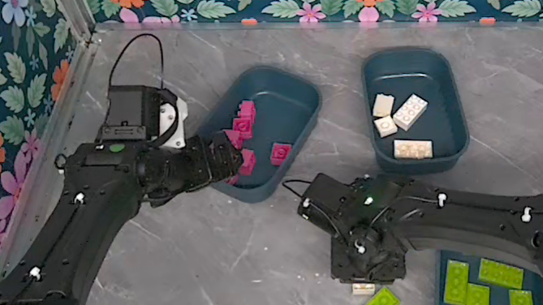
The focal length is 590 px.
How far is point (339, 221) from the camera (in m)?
0.704
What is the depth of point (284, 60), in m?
1.166
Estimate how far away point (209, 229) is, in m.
0.948
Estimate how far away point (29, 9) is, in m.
1.076
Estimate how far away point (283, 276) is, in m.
0.899
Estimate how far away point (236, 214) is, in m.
0.966
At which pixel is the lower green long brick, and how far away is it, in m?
(384, 302), 0.870 m
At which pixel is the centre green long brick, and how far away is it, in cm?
(458, 281), 88.4 cm
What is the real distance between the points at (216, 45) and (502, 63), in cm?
56.9
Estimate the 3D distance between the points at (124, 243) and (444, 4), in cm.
74.7
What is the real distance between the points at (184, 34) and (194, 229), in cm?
43.4
